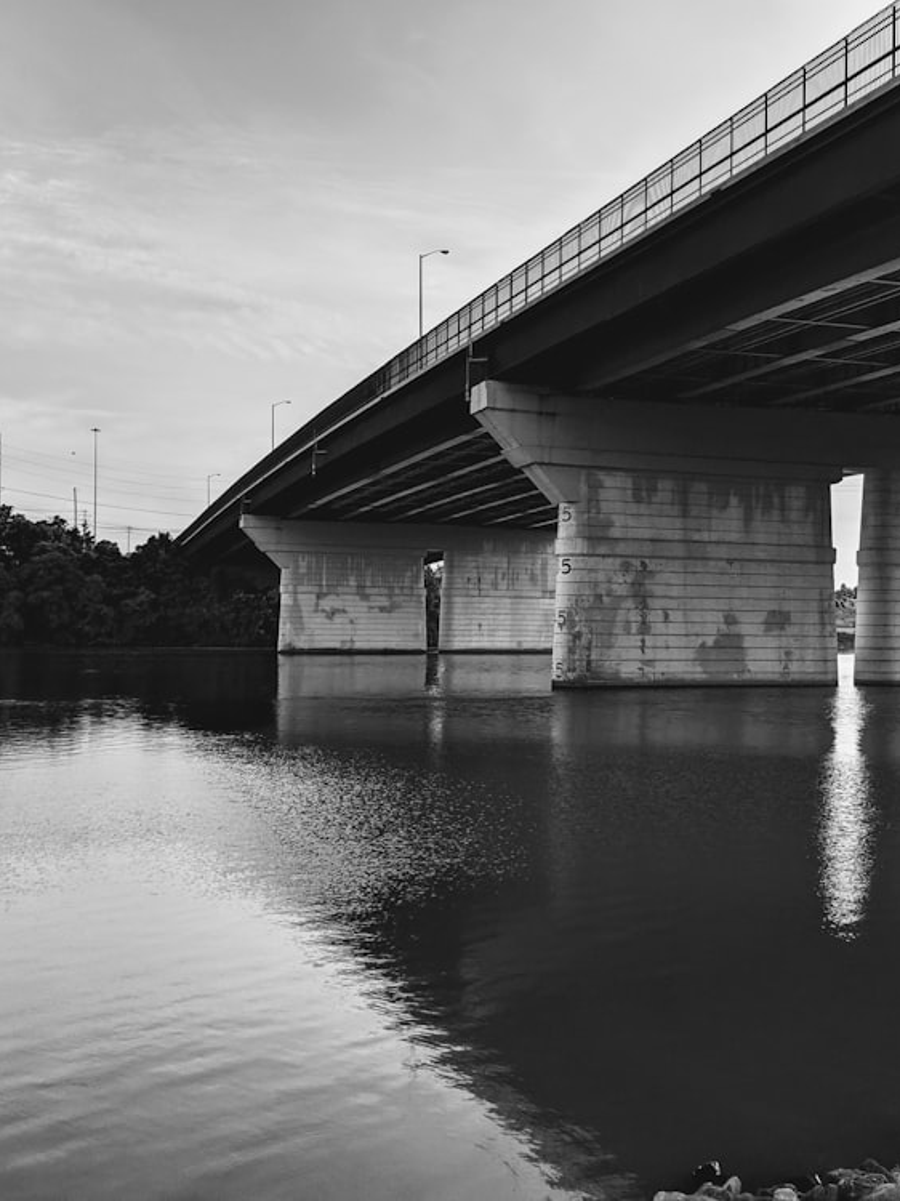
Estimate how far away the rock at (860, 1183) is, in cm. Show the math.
Edges: (829, 1179), (890, 1179)
Actual size: about 29.1 cm
Size in the image = 890 - 829 = 61 px
Focal length: about 1240 px
Depth = focal length * actual size / size in the image = 1240 * 29.1 / 61 = 591.5 cm
